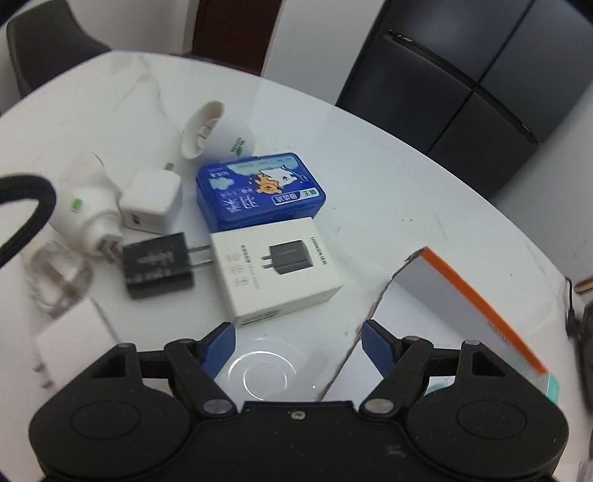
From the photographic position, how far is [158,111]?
26.8 cm

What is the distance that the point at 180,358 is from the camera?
78 millimetres

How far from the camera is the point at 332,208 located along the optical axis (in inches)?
9.95

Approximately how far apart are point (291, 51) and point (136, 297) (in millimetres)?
1120

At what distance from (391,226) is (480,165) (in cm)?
108.8

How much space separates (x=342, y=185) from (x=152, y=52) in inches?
85.80

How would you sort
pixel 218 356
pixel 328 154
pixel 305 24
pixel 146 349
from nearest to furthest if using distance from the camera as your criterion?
1. pixel 218 356
2. pixel 146 349
3. pixel 328 154
4. pixel 305 24

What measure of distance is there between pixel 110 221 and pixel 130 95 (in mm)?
260

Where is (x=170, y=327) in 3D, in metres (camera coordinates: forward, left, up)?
(0.159, 0.080, -0.042)

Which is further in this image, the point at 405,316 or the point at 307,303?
the point at 405,316

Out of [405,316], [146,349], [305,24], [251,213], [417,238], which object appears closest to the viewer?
[146,349]

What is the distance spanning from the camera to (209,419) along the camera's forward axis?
0.173ft

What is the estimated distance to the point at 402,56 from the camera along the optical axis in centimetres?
77.9

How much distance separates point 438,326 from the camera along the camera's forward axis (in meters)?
0.214

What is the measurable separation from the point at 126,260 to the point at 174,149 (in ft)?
0.467

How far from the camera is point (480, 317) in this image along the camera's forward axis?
0.628ft

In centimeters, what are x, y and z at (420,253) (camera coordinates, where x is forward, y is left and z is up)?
(19.4, -9.2, 0.6)

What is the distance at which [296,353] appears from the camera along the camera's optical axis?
0.574 feet

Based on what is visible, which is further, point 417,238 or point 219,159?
point 417,238

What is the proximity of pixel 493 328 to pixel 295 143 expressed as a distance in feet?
0.904

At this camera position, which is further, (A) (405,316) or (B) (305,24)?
(B) (305,24)

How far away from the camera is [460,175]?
1067mm

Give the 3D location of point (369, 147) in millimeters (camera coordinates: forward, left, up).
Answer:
(339, -96, 152)
